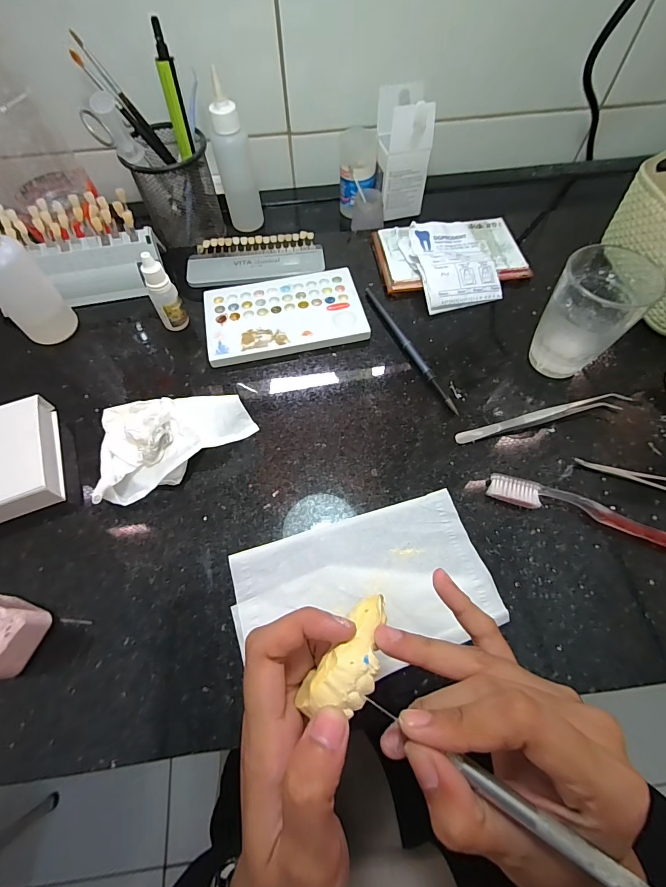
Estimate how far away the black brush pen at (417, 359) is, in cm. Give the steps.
Edge pixels: (365, 291), (457, 415)
True size parallel to the image plane ≈ 14.6 cm
Size in pixels = sqrt((457 - 365)^2 + (415 - 291)^2) = 154 px
Focal length ≈ 390 px
Depth = focal length * true size / size in pixels = 390 * 14.6 / 154 = 37.0 cm
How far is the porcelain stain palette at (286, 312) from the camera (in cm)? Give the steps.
Edge pixels: (205, 331), (362, 305)
True size parallel to the image plane ≈ 15.9 cm
Size in pixels = sqrt((362 - 205)^2 + (331 - 305)^2) = 159 px
Depth = focal length * true size / size in pixels = 390 * 15.9 / 159 = 39.0 cm
